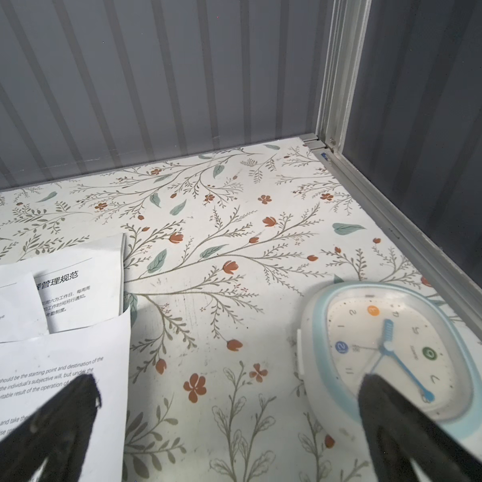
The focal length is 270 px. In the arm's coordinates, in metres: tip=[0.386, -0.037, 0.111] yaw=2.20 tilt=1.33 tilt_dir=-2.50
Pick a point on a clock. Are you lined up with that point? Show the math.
Clock: pixel (372, 327)
Spot straight below the gripper: (237, 463)
Error right in the image ≈ 0.092 m
Error up in the image ≈ 0.059 m
Image right, in the arm's axes = (cos(yaw), sin(yaw)) = (cos(2.20), sin(2.20)) = (-0.589, 0.808)
Image up, in the arm's axes = (-sin(yaw), cos(yaw)) = (-0.808, -0.589)
Move = error right × image right + error up × image up = 0.092 × (-0.589, 0.808) + 0.059 × (-0.808, -0.589) = (-0.102, 0.040) m
Target = tip + move = (0.386, -0.037) + (-0.102, 0.040) = (0.284, 0.003) m
Length of the move = √((-0.102)² + 0.040²) = 0.110 m
Lined up (within 0.02 m)? 0.110 ≥ 0.02, so no
